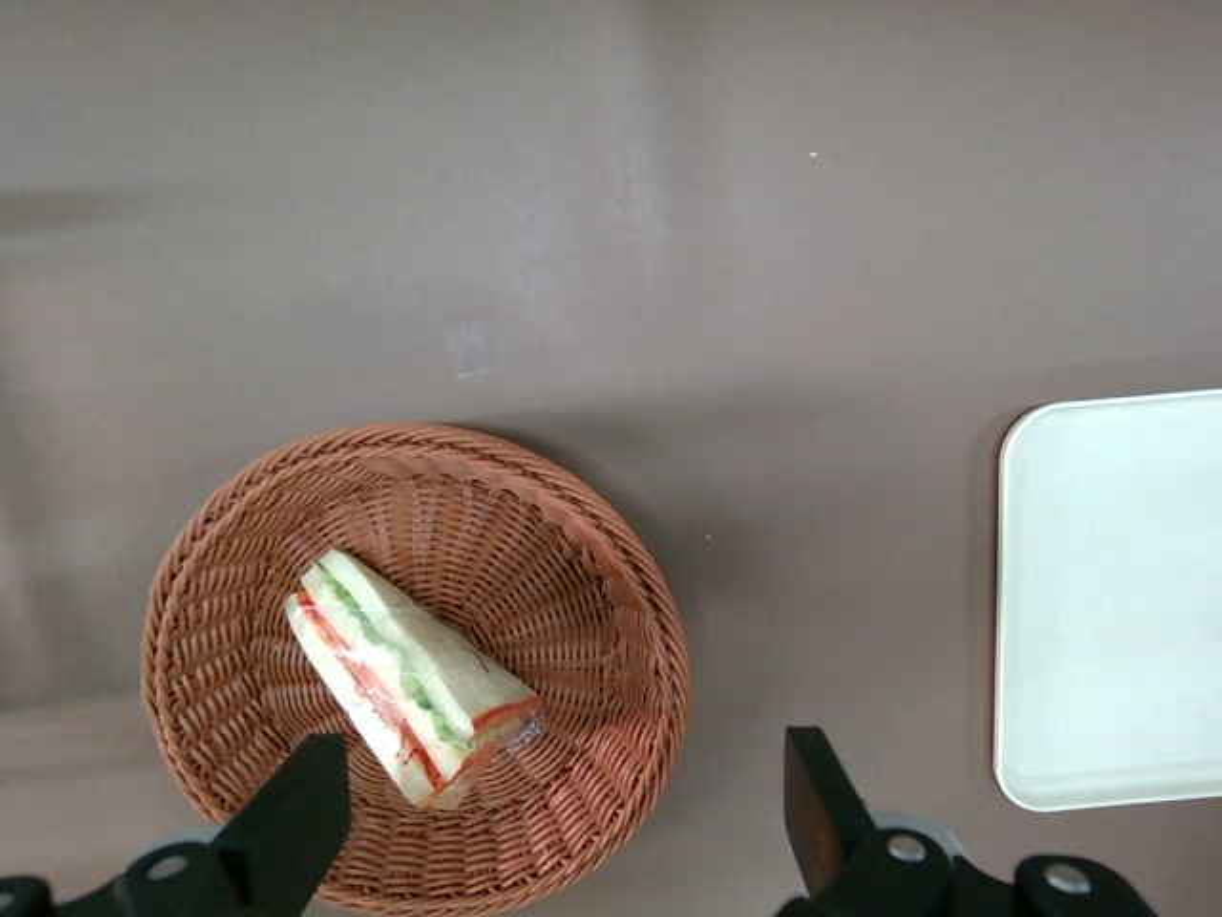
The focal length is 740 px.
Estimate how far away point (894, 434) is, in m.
0.439
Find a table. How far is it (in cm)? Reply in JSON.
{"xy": [766, 232], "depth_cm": 41.8}
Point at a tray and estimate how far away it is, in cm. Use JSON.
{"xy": [1117, 591], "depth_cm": 45.6}
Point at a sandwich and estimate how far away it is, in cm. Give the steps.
Position in the image: (411, 673)
Edges: (347, 717), (450, 626)
Apparent size = √((450 − 347)² + (717 − 626)²) = 137 px
Physical size ≈ 6.8 cm
Depth = focal length × physical size ÷ apparent size = 740 × 6.8 ÷ 137 = 36.7 cm
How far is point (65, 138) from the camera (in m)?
0.402
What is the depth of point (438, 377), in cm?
43.0
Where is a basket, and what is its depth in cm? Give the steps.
Position in the image: (230, 554)
Edges: (142, 670), (688, 670)
Apparent size = 688 − 142 = 546 px
Physical size ≈ 29.8 cm
Depth = focal length × physical size ÷ apparent size = 740 × 29.8 ÷ 546 = 40.4 cm
